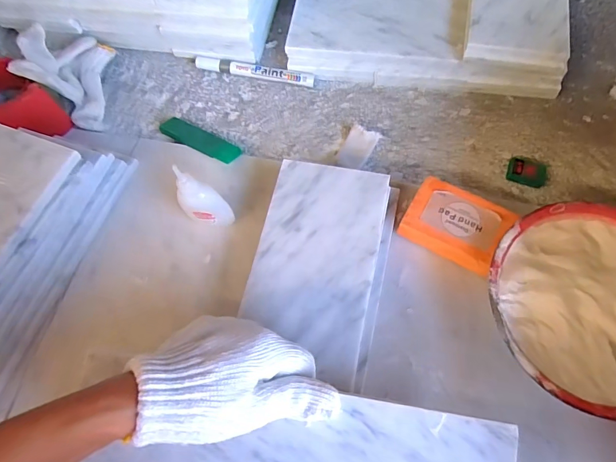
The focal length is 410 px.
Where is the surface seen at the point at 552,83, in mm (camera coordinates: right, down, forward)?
(269, -161, 437)

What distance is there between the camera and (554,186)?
16.36 inches

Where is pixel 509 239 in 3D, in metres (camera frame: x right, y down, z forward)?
(0.170, 0.007, 0.338)

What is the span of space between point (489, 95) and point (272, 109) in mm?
253

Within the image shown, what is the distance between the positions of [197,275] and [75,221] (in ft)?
0.422

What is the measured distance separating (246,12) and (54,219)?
0.277 meters

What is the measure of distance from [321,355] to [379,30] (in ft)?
1.213

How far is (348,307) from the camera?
1.106 feet

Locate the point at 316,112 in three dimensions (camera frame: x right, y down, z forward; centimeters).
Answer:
(1.1, -13.9, 47.9)

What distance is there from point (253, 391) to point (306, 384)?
37mm

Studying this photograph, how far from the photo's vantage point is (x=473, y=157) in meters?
0.436

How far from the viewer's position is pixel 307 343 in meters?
0.328

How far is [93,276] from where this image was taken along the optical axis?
15.89 inches

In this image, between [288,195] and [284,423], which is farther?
[288,195]

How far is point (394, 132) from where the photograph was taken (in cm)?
45.6

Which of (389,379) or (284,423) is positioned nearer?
(284,423)

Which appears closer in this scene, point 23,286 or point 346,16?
point 23,286

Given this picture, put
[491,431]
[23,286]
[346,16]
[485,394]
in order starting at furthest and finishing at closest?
1. [346,16]
2. [23,286]
3. [485,394]
4. [491,431]

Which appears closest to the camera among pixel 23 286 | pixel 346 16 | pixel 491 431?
pixel 491 431

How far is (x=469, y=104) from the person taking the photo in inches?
18.24

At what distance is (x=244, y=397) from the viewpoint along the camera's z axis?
0.250 meters

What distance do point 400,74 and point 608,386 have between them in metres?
0.364

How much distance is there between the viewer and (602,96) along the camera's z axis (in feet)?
1.489
